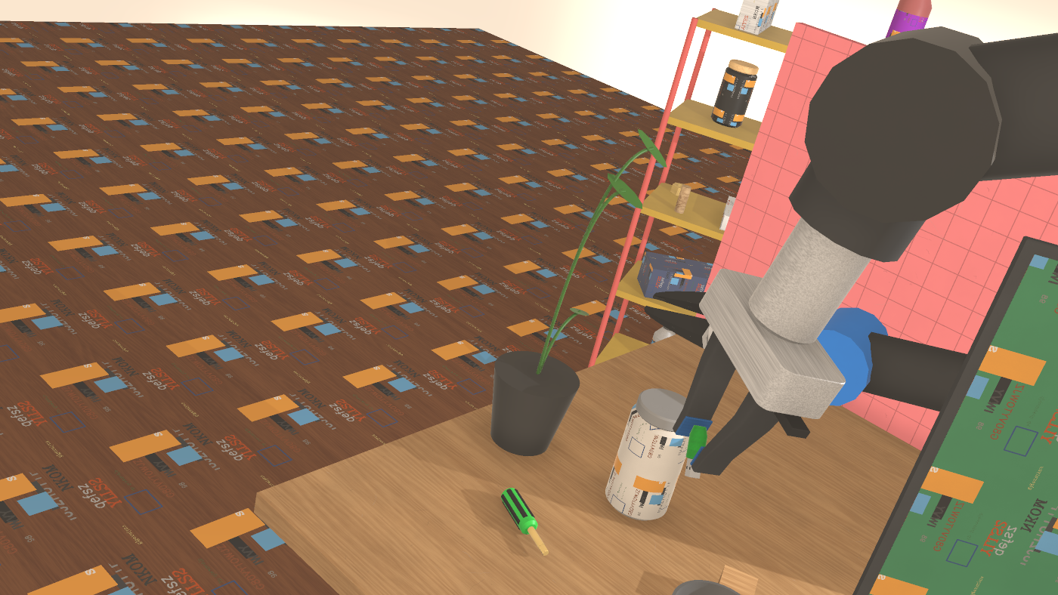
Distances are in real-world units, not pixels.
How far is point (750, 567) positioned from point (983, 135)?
743mm

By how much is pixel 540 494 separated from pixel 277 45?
4.704 metres

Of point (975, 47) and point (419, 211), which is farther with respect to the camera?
point (419, 211)

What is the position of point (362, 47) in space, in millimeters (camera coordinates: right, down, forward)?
(-939, -1411, 5792)

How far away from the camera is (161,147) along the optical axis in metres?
3.772

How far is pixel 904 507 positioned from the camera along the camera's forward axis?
81.5 cm

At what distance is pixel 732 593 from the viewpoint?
0.932 meters

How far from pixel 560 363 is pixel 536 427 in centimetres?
9.4

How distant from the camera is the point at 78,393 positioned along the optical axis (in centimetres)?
234.2

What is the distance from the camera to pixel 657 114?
5.992 meters

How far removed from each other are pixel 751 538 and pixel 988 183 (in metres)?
0.573

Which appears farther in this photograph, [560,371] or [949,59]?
[560,371]

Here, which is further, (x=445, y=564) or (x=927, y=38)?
(x=445, y=564)

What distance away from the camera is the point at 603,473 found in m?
1.236

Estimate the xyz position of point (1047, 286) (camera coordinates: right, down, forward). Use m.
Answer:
(0.366, -0.008, 0.727)

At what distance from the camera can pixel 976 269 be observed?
1.378 m

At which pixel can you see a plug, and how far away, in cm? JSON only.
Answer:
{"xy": [694, 448], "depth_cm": 67.5}

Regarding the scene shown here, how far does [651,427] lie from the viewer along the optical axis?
1.117 meters
